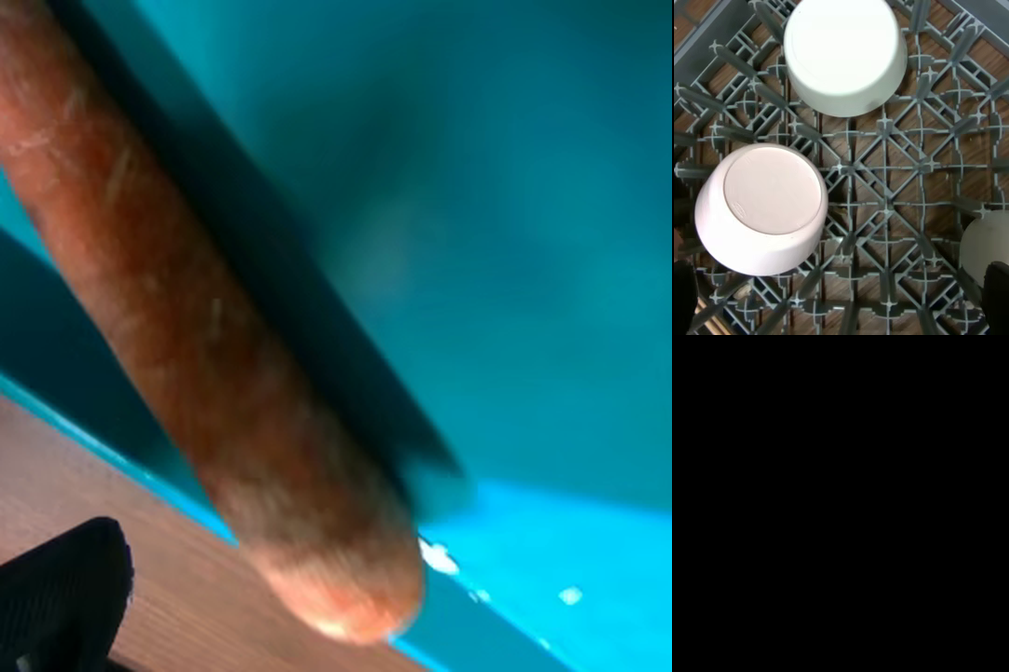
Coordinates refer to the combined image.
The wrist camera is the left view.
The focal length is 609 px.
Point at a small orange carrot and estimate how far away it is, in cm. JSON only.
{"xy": [185, 326], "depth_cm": 7.9}
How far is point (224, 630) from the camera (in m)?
0.20
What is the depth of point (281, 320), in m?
0.10
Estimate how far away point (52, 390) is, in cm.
10.1
